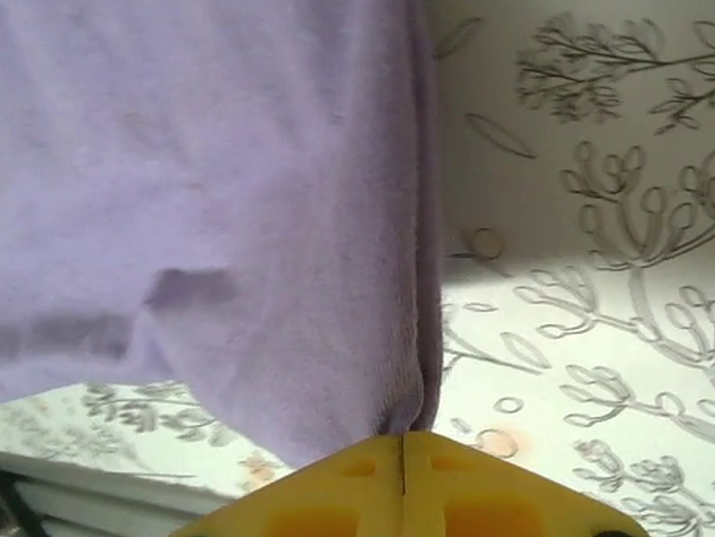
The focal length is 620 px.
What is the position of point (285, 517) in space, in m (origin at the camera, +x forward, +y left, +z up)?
(0.073, 0.008, -0.028)

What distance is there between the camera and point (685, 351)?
111mm

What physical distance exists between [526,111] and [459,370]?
64 mm

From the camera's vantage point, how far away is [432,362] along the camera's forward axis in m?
0.121

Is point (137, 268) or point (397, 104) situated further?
point (137, 268)

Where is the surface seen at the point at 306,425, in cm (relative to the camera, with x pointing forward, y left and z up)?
(14.8, 1.2, -3.7)

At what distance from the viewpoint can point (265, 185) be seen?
0.140 m

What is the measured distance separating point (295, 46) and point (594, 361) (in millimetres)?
86

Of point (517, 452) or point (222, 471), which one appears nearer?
point (517, 452)

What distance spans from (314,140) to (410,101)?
0.091 feet

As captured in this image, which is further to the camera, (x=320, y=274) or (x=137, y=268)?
(x=137, y=268)

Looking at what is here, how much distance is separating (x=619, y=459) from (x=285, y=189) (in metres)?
0.093

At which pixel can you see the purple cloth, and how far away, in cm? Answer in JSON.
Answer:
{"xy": [155, 134], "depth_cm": 15.1}

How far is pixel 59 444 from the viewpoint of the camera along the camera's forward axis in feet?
0.989

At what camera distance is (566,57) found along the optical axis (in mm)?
95

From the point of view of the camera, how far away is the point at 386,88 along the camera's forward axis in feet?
0.342

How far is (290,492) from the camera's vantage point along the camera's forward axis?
0.075 m

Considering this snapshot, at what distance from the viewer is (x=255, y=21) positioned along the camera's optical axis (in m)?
0.120
